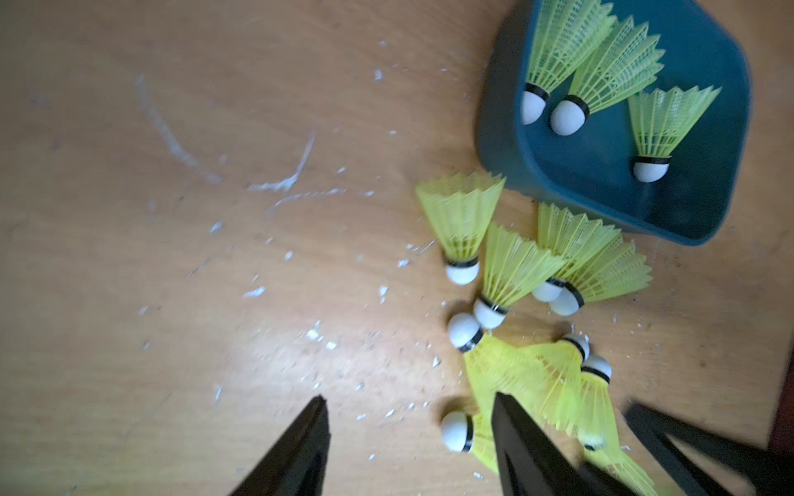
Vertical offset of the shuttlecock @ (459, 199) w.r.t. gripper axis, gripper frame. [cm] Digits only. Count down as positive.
-3.2
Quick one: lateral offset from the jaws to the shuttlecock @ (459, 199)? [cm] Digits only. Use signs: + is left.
-3.8
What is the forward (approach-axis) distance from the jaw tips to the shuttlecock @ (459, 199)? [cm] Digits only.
12.0
